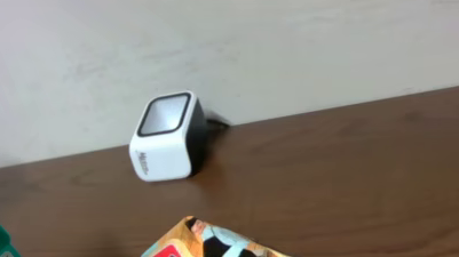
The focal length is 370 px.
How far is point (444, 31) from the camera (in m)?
0.517
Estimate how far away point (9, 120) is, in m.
0.685
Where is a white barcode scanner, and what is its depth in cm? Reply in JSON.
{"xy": [171, 133], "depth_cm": 50.3}
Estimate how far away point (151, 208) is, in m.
0.465
